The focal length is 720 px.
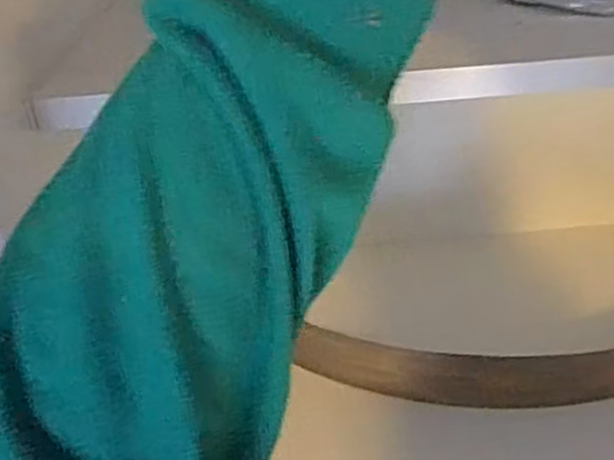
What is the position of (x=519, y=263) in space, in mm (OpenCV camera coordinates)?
(236, 38, 780)

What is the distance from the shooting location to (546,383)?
531mm

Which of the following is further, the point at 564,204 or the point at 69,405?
the point at 564,204

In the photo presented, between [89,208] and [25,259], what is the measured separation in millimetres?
25

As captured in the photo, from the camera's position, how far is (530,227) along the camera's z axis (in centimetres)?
77.8

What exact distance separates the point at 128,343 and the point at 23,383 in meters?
0.030

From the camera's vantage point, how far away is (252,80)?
0.666 feet

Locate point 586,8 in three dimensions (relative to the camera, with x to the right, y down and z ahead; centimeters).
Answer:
(17.1, -13.5, 43.2)

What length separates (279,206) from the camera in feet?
0.707

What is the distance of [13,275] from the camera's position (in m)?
0.213

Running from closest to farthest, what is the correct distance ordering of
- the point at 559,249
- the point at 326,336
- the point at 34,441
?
the point at 34,441 → the point at 326,336 → the point at 559,249

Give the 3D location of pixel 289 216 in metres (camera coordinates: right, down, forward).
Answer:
(-0.005, -0.004, 0.218)

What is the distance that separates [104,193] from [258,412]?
0.087m

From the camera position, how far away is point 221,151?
0.209m

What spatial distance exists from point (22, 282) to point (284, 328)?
8.0cm

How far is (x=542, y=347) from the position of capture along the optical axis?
0.613 m

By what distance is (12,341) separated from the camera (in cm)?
20.7

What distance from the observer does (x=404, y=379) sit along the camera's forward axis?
54.0 centimetres

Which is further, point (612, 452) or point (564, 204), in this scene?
point (564, 204)

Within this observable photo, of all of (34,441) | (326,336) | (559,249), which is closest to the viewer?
(34,441)

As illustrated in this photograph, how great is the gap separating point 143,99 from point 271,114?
0.040 metres

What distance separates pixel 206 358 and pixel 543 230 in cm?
63.3
